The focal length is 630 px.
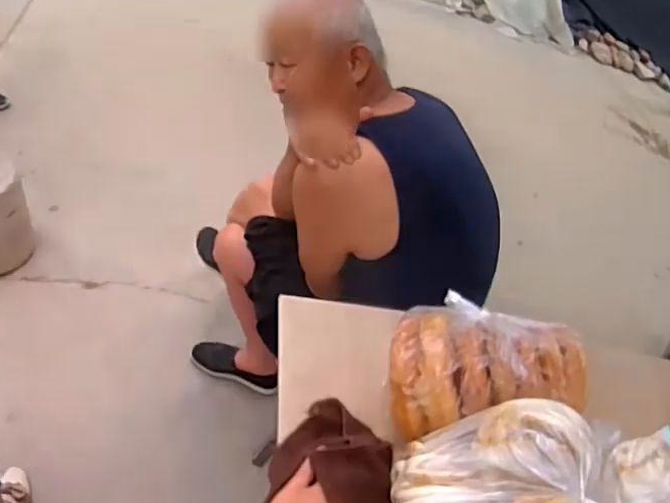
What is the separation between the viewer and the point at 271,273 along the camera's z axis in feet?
4.175

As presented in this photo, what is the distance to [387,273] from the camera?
40.14 inches

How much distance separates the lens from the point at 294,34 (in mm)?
928

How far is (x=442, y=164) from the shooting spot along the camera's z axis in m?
1.019

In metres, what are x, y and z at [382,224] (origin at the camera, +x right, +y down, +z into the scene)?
(0.073, -0.043, 0.966)

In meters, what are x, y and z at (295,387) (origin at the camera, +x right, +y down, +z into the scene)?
(-0.037, 0.131, 0.596)

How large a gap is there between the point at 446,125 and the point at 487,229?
193 mm

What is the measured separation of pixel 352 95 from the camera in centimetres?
97.8

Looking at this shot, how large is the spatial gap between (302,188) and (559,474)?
65.6 cm

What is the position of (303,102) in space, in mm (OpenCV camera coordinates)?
(-40, -233, 959)

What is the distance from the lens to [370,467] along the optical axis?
1.729ft

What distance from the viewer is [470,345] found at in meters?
0.561

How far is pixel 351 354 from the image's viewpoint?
2.114 feet

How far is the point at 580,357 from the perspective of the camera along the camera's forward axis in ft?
1.866
